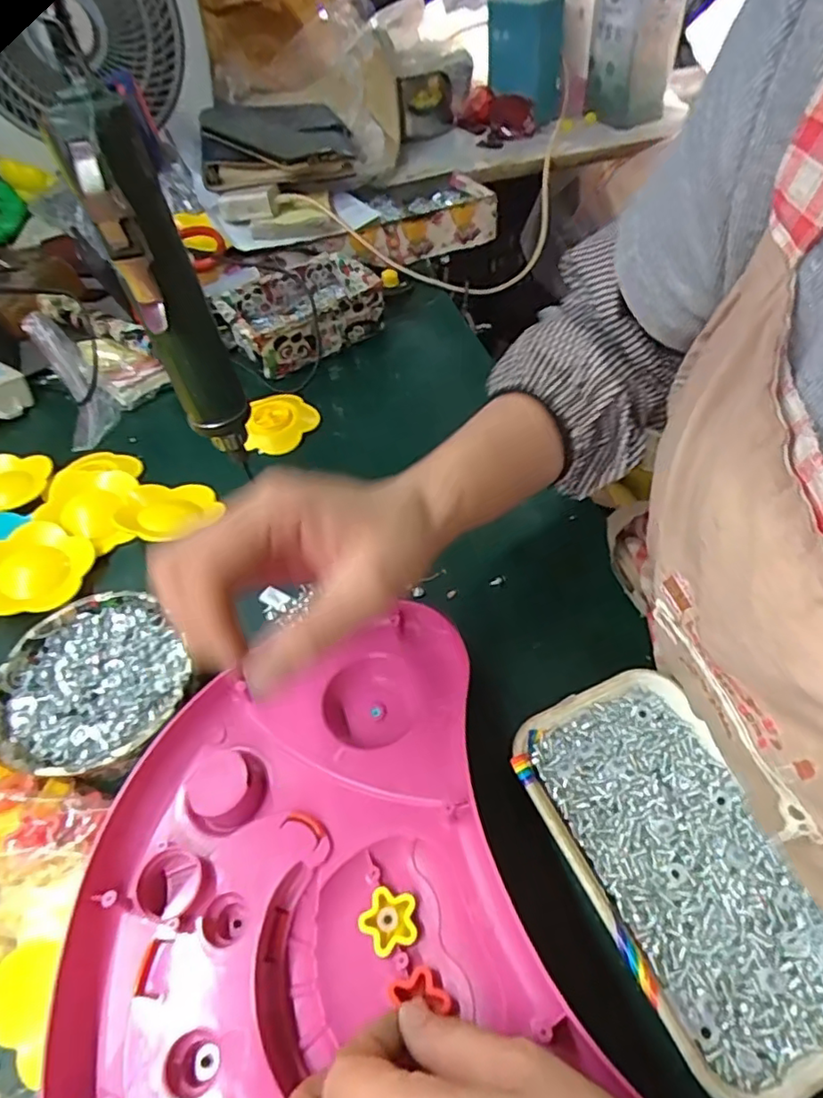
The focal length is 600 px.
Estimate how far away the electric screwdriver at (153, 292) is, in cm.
34.7
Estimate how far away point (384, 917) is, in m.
0.275
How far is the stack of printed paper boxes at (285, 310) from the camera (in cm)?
61.2
